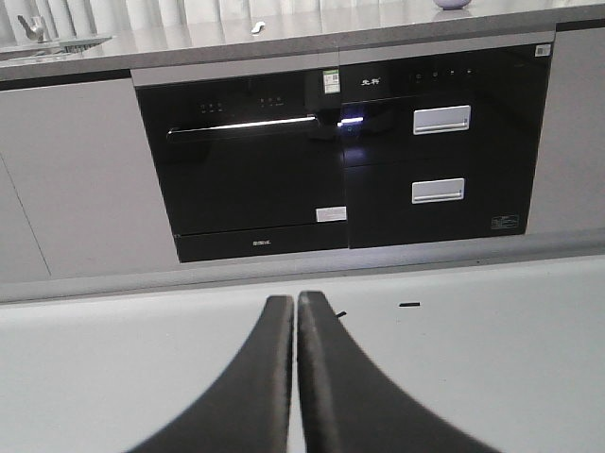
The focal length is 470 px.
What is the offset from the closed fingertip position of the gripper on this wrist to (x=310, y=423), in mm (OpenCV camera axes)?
(4, 14, -25)

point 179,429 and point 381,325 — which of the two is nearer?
point 179,429

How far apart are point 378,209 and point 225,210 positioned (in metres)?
0.497

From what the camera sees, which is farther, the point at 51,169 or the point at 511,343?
the point at 51,169

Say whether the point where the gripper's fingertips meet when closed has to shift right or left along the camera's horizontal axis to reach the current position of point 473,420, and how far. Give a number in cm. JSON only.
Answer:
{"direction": "right", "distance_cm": 41.6}

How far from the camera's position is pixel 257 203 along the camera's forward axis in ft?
4.941

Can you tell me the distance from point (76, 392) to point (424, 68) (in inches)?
51.10

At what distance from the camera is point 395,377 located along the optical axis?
121.3 cm

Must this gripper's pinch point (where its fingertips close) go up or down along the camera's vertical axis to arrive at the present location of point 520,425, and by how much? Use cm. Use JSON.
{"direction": "down", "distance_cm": 45.8}

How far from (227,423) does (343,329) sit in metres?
0.038

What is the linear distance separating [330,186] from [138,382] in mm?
789

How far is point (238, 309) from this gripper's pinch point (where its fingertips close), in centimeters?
145.4

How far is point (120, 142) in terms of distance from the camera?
1402 mm

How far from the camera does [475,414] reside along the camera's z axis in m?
1.090

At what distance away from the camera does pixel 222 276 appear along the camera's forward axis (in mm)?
1655

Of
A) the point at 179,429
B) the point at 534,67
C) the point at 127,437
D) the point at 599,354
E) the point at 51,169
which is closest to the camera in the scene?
the point at 179,429

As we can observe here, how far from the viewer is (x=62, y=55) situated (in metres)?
1.401

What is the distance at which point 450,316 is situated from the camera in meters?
1.404

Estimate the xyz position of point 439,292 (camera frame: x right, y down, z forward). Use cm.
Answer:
(47.8, 27.6, 151.4)

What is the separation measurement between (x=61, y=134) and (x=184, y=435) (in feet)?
4.918

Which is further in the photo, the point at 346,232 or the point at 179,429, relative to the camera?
the point at 346,232

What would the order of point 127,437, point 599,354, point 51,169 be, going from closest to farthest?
point 127,437, point 599,354, point 51,169

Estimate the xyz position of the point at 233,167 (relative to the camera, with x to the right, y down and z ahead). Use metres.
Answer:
(-0.176, -0.120, 1.443)

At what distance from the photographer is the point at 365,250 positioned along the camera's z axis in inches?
63.23

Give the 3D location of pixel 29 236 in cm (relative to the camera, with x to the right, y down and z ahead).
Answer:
(-85.6, 9.9, 156.0)

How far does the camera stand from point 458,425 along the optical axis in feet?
3.507

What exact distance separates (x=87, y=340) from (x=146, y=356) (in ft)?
0.749
